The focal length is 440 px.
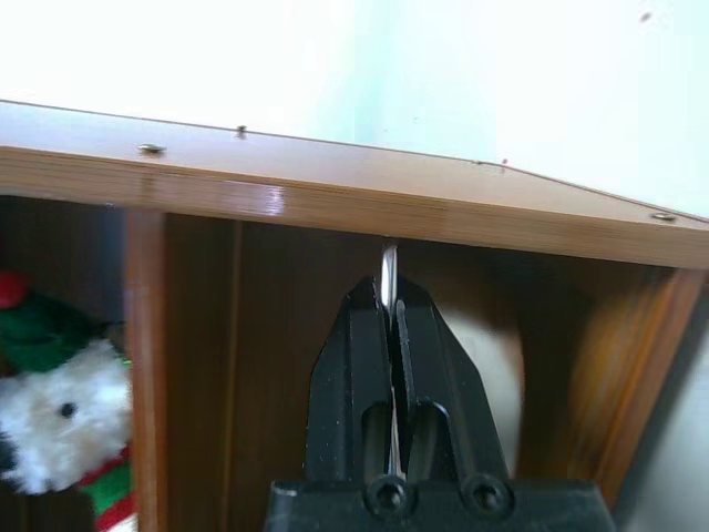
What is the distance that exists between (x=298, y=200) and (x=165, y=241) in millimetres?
66

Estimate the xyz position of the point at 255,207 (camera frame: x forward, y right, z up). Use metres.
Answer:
(0.103, -0.022, 0.014)

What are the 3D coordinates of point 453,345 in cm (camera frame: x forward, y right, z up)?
(8.3, 2.0, -1.5)

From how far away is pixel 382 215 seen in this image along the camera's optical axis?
3.70 inches

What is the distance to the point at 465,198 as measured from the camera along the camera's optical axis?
96 millimetres

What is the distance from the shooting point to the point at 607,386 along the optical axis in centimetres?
15.4

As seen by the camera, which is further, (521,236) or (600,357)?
(600,357)

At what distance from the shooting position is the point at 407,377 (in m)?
0.072

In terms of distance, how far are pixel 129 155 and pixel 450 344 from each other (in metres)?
0.087

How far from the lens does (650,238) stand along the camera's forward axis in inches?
4.89

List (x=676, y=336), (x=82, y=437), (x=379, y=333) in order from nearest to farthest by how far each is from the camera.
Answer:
(x=379, y=333) → (x=676, y=336) → (x=82, y=437)

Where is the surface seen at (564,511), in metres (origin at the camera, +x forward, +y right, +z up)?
(0.062, 0.031, -0.035)

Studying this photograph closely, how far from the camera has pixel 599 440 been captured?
6.18 inches

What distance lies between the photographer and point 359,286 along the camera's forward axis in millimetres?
104

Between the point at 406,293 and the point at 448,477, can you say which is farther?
the point at 406,293

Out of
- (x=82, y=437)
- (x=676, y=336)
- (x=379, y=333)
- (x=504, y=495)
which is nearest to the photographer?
(x=504, y=495)

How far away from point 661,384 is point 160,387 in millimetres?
177

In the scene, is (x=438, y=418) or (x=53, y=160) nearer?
(x=438, y=418)

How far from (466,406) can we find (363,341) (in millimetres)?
21

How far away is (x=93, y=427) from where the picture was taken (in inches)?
9.21

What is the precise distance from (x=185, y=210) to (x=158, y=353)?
7.3 cm

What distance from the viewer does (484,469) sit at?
65 mm

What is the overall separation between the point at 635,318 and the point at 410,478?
12.0cm
